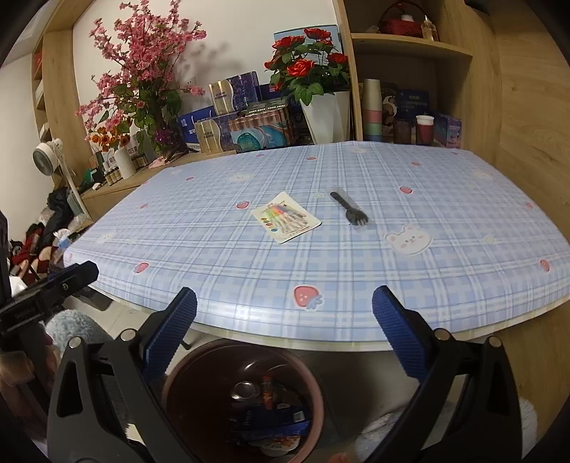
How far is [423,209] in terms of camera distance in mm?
294

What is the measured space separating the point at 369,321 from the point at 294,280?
90 millimetres

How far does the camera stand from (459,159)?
17.53 inches

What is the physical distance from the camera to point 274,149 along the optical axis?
2.228ft

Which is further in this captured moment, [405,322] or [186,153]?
[186,153]

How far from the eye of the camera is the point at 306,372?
27.3 centimetres

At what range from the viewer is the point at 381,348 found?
0.169 meters

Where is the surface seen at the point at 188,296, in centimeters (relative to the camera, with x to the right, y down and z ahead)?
(-4.9, 3.4, 9.9)

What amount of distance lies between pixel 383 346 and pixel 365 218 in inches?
7.01

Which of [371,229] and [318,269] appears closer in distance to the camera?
[318,269]

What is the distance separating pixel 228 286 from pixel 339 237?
0.490 ft

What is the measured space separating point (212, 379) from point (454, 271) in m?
0.449

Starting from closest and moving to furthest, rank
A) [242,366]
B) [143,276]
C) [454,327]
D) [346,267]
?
1. [454,327]
2. [346,267]
3. [143,276]
4. [242,366]

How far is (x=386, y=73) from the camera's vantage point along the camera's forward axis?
2.264 ft

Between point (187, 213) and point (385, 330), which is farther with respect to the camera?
point (187, 213)

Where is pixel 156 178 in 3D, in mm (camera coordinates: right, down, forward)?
(-488, -190, 712)

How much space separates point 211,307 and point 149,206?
0.404 metres

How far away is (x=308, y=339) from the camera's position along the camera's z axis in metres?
0.186

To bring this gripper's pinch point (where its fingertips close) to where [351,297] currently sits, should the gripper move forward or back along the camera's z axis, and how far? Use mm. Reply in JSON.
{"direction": "forward", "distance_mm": 69}

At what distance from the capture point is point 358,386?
1.576ft

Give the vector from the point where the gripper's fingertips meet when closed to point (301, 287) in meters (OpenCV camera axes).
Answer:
(0.016, 0.024, 0.091)

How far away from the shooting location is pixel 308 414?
1.029ft

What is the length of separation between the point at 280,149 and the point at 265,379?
25.34 inches

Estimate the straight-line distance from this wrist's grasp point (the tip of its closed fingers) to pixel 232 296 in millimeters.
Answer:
118

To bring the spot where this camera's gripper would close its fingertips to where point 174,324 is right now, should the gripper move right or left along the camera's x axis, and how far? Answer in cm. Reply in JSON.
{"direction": "left", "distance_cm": 5.1}

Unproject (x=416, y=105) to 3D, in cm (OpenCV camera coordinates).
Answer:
(54.6, -51.4, 68.7)

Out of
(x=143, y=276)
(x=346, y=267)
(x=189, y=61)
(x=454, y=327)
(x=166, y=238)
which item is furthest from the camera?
(x=189, y=61)
